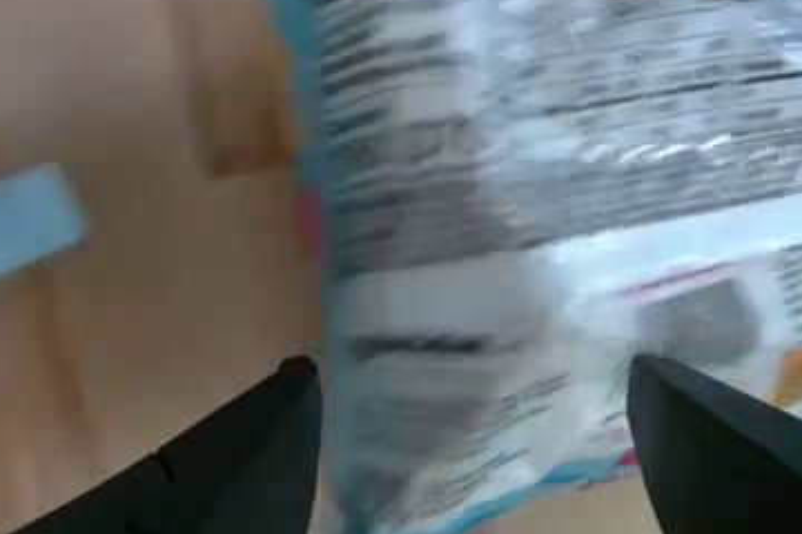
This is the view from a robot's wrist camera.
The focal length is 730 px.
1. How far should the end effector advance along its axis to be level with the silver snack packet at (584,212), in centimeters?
About 1.4 cm.
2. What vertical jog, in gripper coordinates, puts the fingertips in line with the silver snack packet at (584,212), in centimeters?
2.5 cm up.
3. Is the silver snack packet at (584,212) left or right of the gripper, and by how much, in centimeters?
1.4 cm to the right.
